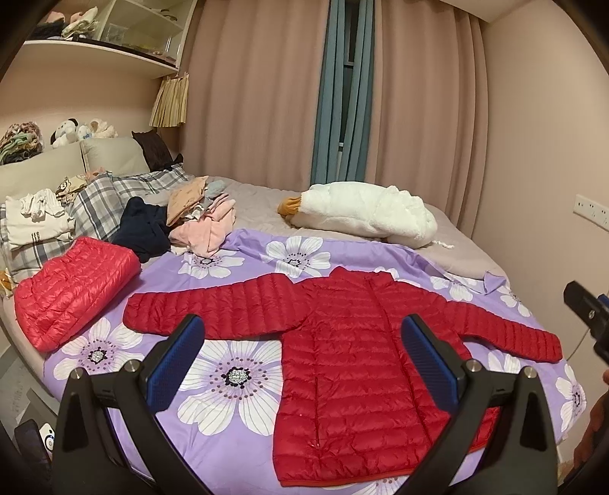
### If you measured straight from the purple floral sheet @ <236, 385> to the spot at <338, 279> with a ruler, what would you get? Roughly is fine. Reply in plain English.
The direct distance between the purple floral sheet @ <236, 385> and the spot at <338, 279> works out to 39 cm.

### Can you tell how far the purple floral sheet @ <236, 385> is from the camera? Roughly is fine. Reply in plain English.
Along the camera's viewing axis, the purple floral sheet @ <236, 385> is 34 cm out.

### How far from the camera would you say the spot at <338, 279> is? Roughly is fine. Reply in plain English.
The distance from the camera to the spot at <338, 279> is 63 cm.

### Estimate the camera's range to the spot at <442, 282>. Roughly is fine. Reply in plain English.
The range from the camera to the spot at <442, 282> is 69 cm.

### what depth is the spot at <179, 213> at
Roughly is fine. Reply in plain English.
Measured from the camera, the spot at <179, 213> is 74 cm away.

